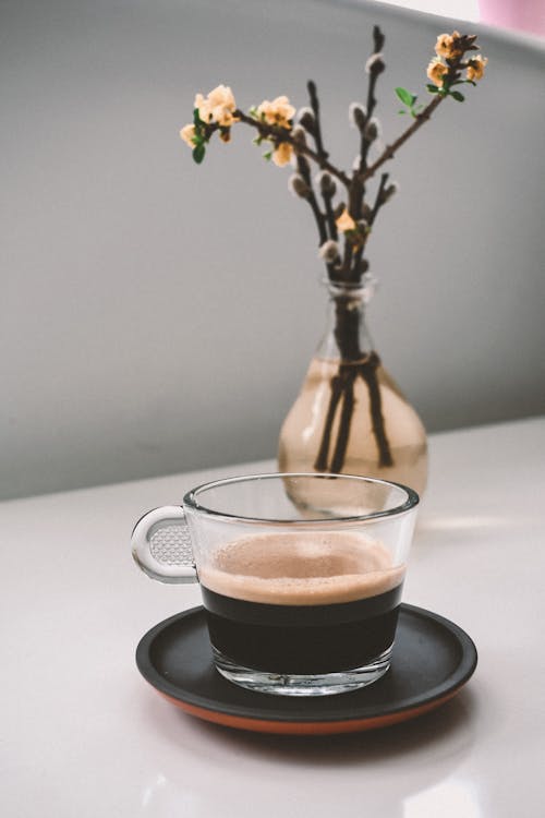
Can I get the width of the glass vase in millimetres?
60

Need depth of the black saucer from the camera. Use millimetres.
470

The glass vase or the glass coffee cup, which one's closer?
glass coffee cup

Wider than 100mm? I mean the glass coffee cup. Write 1 for yes and 0 for no.
0

longest dimension the black saucer
Use millimetres.
109

